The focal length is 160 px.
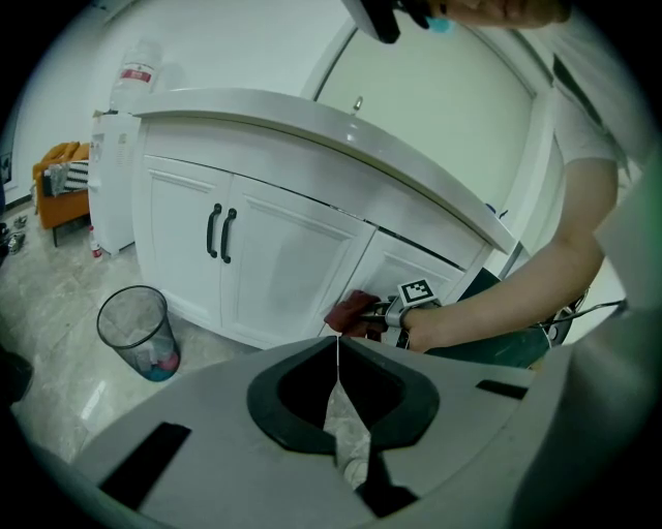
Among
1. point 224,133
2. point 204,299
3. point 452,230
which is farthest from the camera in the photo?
point 204,299

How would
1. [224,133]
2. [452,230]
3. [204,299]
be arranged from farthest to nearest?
[204,299] → [452,230] → [224,133]

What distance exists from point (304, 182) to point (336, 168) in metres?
0.059

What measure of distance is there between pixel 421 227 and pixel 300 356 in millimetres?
311

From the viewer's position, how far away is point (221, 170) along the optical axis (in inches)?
9.00

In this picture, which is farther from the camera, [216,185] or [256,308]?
[256,308]

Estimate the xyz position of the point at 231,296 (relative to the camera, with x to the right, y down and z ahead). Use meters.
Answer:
(-0.255, 0.081, 0.349)

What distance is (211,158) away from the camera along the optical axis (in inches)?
8.41

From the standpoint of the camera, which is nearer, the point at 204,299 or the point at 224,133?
the point at 224,133

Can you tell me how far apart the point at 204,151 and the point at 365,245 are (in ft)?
1.197

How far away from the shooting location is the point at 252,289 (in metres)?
0.341

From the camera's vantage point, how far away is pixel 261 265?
1.027 ft

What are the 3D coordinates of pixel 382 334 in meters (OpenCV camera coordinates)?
(0.093, 0.132, 0.270)

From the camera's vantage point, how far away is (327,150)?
0.735ft

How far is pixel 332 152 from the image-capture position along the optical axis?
22.6 cm

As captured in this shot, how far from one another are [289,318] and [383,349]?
33.9cm

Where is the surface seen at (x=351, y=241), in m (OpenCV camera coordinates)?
(0.036, -0.043, 0.294)

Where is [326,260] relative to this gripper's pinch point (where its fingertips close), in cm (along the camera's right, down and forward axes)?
(-2.0, -5.9, 20.1)

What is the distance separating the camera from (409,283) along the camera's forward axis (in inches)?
11.41

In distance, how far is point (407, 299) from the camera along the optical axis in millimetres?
263

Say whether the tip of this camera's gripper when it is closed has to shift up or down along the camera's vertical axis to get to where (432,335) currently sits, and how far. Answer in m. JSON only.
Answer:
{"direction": "down", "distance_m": 0.058}

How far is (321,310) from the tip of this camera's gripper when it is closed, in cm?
26.7

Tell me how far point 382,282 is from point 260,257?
0.268 metres

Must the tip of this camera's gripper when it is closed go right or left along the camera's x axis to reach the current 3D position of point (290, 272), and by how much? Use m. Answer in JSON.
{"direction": "left", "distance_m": 0.097}

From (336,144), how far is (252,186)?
6.32 inches

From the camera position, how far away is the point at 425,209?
267mm

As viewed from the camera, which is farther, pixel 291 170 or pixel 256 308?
pixel 256 308
